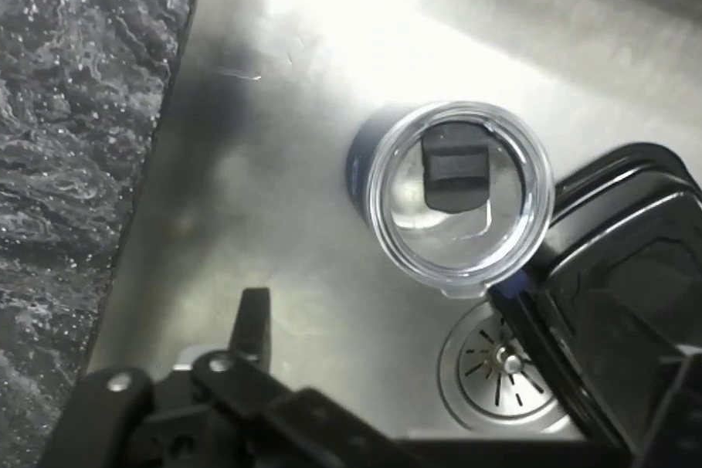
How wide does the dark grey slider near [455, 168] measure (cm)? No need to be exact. About 3 cm.
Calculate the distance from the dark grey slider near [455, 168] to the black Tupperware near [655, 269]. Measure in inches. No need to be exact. Best guess: 7 in.
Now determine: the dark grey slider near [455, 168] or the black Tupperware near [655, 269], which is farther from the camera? The more distant is the black Tupperware.
